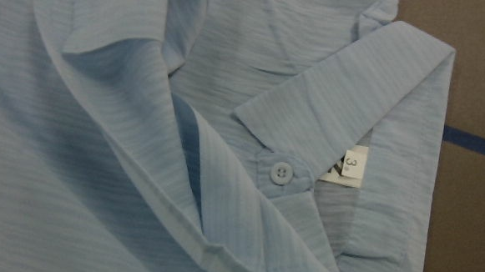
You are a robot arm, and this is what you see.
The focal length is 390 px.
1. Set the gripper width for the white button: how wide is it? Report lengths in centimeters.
1.2 cm
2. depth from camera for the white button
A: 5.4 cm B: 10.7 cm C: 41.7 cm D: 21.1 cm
D
